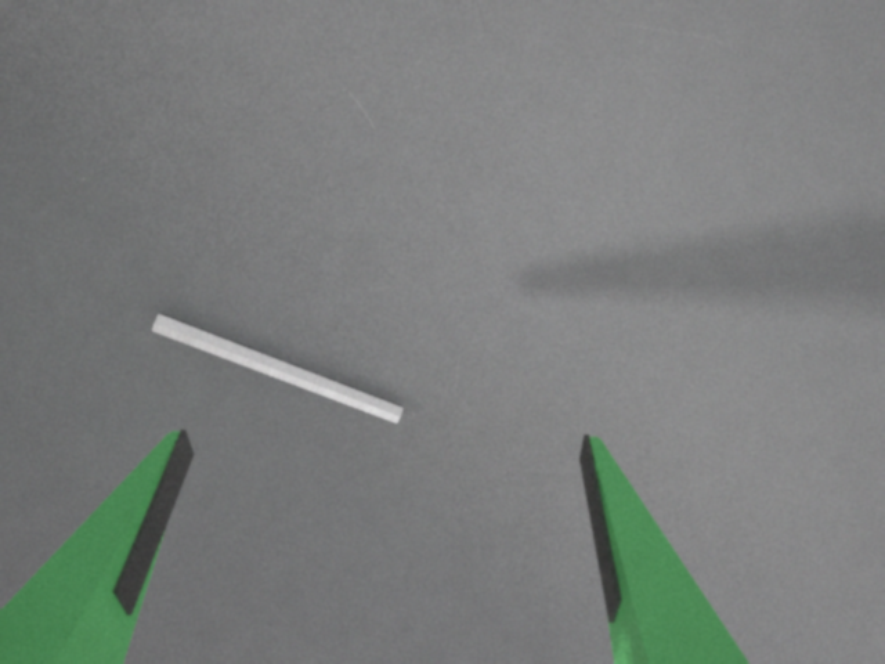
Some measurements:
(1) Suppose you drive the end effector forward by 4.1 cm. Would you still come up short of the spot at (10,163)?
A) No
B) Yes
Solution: B)
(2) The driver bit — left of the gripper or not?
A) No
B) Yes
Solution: B)
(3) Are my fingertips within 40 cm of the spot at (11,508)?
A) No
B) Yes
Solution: B)
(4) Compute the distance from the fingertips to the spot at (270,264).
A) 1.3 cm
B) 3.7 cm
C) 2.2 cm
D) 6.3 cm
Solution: D)
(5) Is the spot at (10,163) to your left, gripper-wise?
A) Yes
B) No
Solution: A)
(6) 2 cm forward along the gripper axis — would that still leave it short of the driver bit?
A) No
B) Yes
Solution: B)
